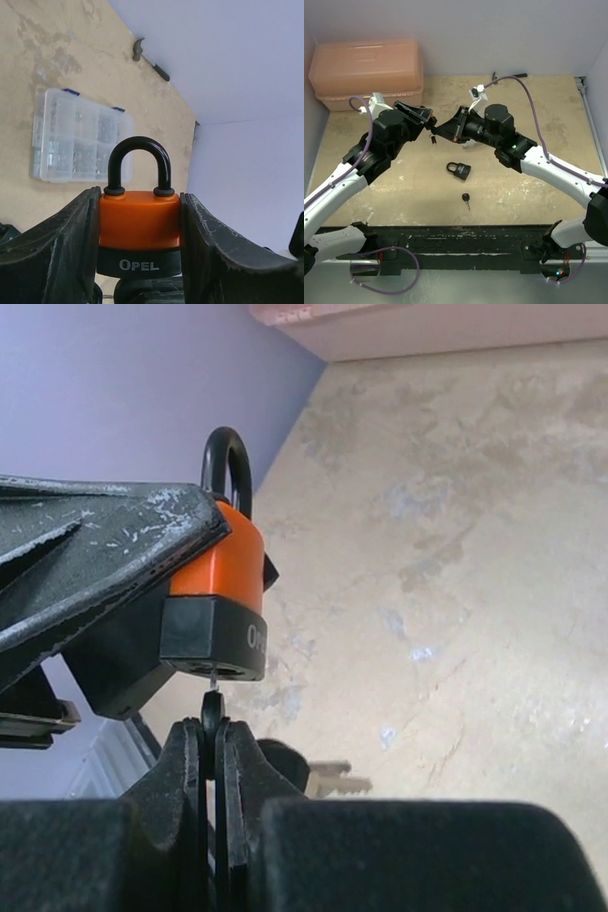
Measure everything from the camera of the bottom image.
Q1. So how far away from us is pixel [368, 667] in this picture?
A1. Around 18.6 inches.

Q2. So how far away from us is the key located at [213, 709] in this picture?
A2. Around 5.3 inches.

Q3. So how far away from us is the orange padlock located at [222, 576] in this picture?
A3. Around 5.2 inches.

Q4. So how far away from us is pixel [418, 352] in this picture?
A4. Around 21.7 inches.

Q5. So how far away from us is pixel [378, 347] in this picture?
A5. Around 22.4 inches.

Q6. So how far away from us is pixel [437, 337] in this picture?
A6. Around 20.1 inches.

